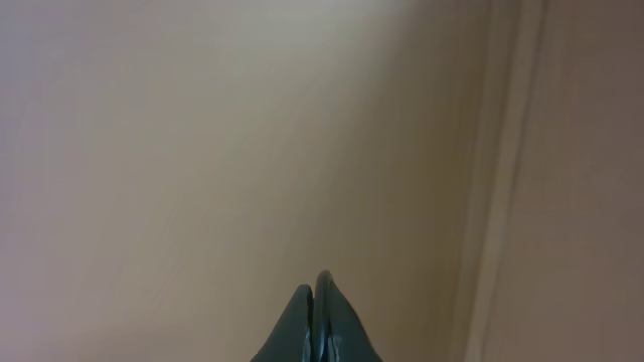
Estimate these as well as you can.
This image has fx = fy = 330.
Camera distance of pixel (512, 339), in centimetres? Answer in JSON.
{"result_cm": 40.6}
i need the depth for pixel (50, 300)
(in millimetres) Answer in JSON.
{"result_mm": 299}
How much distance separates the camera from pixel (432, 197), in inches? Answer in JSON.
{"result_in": 15.6}
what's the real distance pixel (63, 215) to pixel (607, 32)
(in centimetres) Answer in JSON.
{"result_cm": 48.6}
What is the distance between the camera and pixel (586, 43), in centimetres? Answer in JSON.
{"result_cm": 28.3}
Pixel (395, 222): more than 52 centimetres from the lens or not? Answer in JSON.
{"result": false}
